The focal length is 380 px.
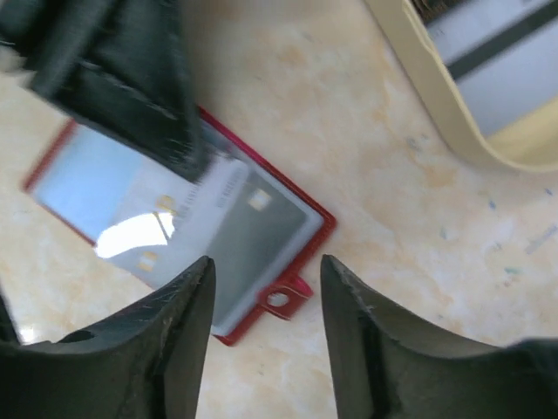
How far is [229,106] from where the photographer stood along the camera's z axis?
218 mm

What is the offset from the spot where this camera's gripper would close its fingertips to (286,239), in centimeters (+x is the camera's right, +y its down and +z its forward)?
(0.9, -0.4, 6.6)

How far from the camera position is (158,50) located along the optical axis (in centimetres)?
16.0

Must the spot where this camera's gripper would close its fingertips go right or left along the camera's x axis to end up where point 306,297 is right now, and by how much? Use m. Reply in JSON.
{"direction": "right", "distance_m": 0.021}

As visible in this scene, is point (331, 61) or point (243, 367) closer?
point (331, 61)

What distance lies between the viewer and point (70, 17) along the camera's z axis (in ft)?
0.45

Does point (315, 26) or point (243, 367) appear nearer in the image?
point (315, 26)

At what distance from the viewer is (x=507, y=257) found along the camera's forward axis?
233mm

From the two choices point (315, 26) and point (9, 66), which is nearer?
point (9, 66)

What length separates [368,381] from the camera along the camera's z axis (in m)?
0.08

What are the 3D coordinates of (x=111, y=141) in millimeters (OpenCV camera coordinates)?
(-94, -38, 211)

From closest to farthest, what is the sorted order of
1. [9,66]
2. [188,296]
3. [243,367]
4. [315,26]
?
1. [188,296]
2. [9,66]
3. [315,26]
4. [243,367]

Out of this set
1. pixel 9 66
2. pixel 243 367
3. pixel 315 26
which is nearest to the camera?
pixel 9 66

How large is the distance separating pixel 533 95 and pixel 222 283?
0.21m

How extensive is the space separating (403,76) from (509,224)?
0.366 feet

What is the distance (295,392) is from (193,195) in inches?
5.56

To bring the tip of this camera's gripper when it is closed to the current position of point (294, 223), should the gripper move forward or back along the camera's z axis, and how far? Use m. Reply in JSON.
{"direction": "forward", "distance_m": 0.065}

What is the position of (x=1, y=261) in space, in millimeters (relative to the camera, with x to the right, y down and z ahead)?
(-169, 32, 227)

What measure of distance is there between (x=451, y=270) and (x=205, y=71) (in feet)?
0.62

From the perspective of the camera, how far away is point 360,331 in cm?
8.2

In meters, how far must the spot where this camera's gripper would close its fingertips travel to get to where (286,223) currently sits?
0.07

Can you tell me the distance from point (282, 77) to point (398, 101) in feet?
0.23

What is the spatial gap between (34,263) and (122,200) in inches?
2.82

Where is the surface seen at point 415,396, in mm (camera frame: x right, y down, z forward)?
(19, 26, 52)

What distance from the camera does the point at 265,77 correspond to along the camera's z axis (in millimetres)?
216

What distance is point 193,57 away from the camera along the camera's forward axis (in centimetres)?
21.4

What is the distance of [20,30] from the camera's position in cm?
13.2
